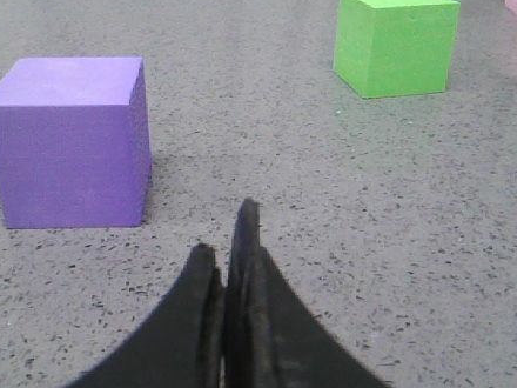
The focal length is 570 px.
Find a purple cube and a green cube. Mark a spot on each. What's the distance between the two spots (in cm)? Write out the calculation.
Purple cube: pixel (64, 118), depth ≈ 23.3 cm
Green cube: pixel (395, 29), depth ≈ 37.4 cm
Difference in the image plane ≈ 18.5 cm
Depth difference = 37.4 − 23.3 = 14.1 cm
Distance = √(difference in the image plane² + depth difference²) = √(18.5² + 14.1²) = 23.3 cm
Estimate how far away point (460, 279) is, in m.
0.227
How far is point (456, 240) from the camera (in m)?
0.250
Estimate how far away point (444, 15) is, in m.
0.377
